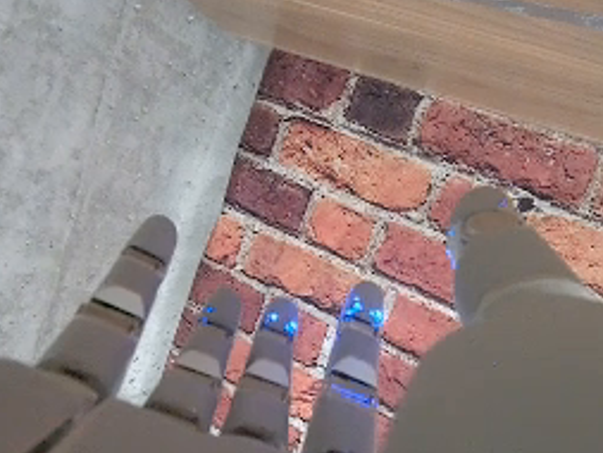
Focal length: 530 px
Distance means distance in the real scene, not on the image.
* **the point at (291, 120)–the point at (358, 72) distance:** 3.8 inches
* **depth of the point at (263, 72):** 28.2 inches
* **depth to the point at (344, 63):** 25.1 inches
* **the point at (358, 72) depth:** 25.8 inches
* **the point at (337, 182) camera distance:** 25.9 inches
